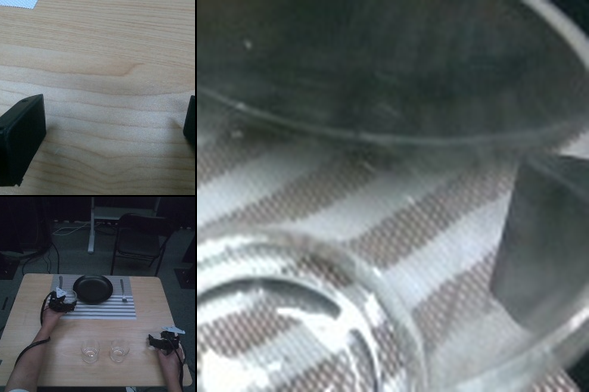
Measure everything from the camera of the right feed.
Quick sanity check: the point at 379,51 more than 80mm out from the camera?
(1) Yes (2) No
1
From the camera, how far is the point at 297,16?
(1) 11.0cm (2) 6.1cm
1
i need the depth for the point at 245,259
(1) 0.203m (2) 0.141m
2
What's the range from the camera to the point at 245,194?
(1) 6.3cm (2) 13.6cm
2
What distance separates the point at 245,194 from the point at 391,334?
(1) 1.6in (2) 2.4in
1
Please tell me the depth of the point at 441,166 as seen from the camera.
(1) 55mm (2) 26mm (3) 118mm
3
